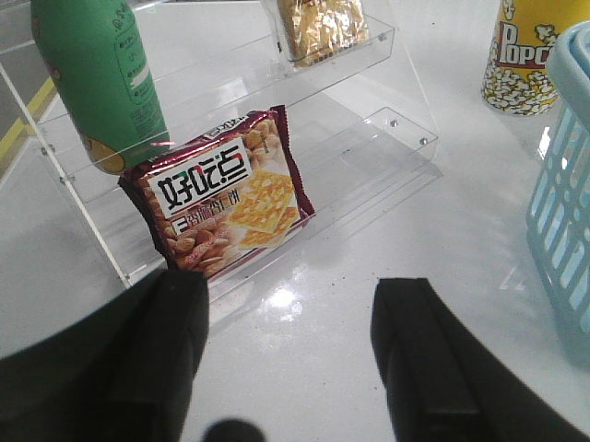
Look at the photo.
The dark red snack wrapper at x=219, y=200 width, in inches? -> 5.3
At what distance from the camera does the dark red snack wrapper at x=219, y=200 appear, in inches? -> 14.0
